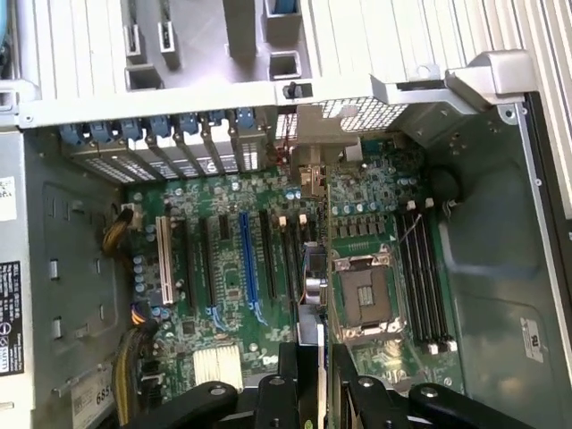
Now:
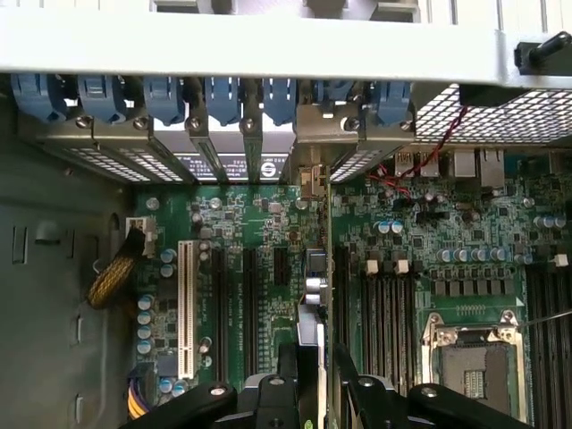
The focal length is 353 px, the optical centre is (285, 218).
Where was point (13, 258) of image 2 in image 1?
[63, 216]
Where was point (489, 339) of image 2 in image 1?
[372, 264]
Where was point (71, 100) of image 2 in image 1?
[86, 134]
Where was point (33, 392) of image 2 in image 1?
[78, 289]
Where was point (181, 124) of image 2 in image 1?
[142, 140]
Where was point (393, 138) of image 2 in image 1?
[254, 135]
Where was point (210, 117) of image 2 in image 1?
[156, 135]
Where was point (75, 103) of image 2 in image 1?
[88, 135]
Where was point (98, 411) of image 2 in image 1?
[114, 322]
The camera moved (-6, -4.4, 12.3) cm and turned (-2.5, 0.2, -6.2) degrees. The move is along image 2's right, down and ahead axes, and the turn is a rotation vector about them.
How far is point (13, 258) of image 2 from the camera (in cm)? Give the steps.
In image 1: (63, 216)
Lens distortion: small
With the camera's turn undone = (63, 216) rotated by (2.5, -0.2, 6.2) degrees = (63, 176)
Parallax in y = 176 − 258 = -82 px
Pixels from centre = 176 − 218 = -42 px
Depth = (focal length × move down − pixels from centre × move ahead) ÷ parallax = (353 × (-4.4) − (-42) × 12.3) ÷ (-82) = (-1553.2 − (-516.6)) ÷ (-82) = -1036.6 ÷ (-82) = 12.6 cm
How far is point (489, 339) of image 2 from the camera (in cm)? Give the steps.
In image 1: (372, 264)
Lens distortion: small
With the camera's turn undone = (372, 264) rotated by (2.5, -0.2, 6.2) degrees = (366, 257)
Parallax in x = 366 − 489 = -123 px
Pixels from centre = 366 − 285 = 81 px
Depth = (focal length × move right − pixels from centre × move ahead) ÷ parallax = (353 × (-6) − 81 × 12.3) ÷ (-123) = (-2118 − 996.3) ÷ (-123) = -3114.3 ÷ (-123) = 25.3 cm
